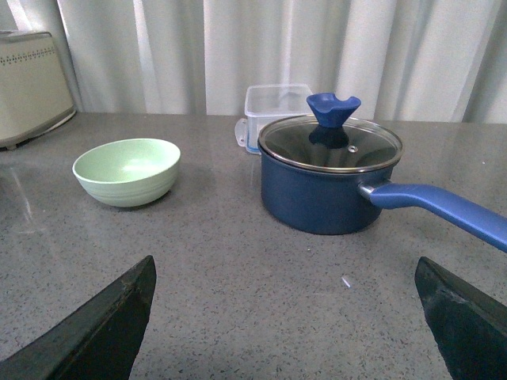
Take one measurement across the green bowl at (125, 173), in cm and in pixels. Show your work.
Physical size ≈ 12.6 cm
Edge pixels: (74, 172), (177, 172)
Size in pixels = 177 - 74 = 103 px
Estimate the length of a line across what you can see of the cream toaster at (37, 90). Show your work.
Physical size ≈ 21.0 cm
Edge pixels: (37, 32), (37, 134)
Size in pixels = 134 - 32 = 102 px
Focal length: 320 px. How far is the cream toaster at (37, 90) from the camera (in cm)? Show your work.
Depth = focal length · physical size / size in pixels = 320 · 21.0 / 102 = 65.9 cm
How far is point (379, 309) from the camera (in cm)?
28.0
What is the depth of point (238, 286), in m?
0.302
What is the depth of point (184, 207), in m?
0.417
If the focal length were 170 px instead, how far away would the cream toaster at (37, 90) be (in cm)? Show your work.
Depth = focal length · physical size / size in pixels = 170 · 21.0 / 102 = 35.0 cm
